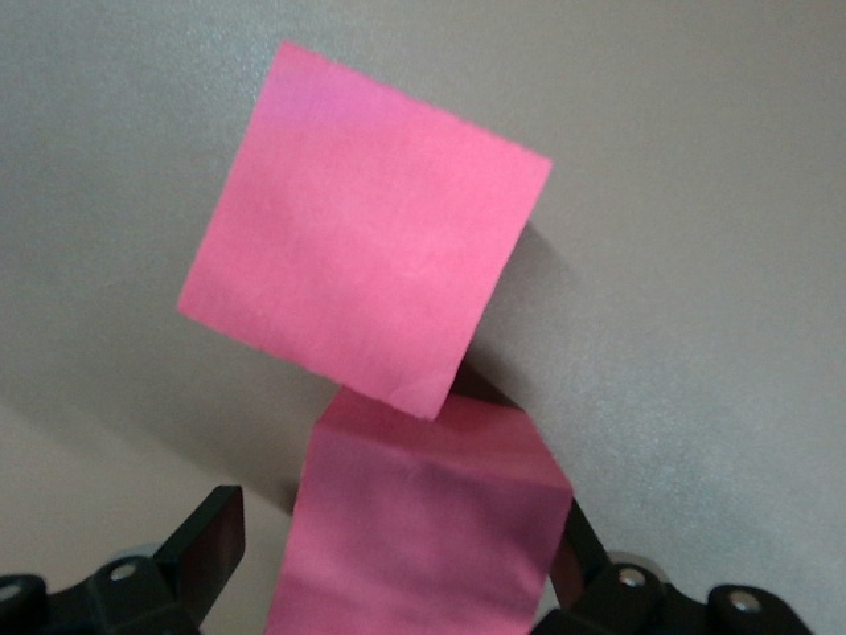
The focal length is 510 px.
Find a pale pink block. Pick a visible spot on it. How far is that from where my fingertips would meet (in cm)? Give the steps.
Where the fingertips would meet: pixel (395, 517), depth ≈ 16.4 cm
Pale pink block: pixel (372, 214), depth ≈ 10.3 cm
Ahead = object depth - fingertip depth = 10.3 - 16.4 = -6.1 cm
Right of the fingertips ≈ -0.1 cm
Down from the fingertips ≈ -8.4 cm
Total distance = sqrt(ahead^2 + right^2 + down^2) = sqrt((-6.1)^2 + (-0.1)^2 + (-8.4)^2) = 10.4 cm
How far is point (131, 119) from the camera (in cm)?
15.9
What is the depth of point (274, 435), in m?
0.17
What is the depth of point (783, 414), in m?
0.17
